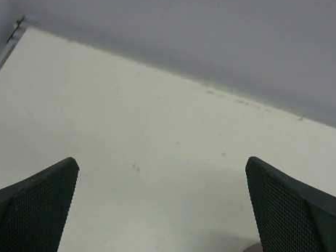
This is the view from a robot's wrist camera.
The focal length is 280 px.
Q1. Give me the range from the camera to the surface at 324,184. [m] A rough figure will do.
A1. That's 0.61 m.

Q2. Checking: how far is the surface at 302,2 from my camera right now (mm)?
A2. Somewhere near 478 mm.

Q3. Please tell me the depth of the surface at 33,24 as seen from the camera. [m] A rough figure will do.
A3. It's roughly 0.62 m from the lens.

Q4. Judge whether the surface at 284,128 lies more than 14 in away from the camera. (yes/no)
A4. Yes.

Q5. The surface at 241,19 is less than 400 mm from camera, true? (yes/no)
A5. No.

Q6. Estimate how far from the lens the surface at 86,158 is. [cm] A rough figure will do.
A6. Approximately 51 cm.

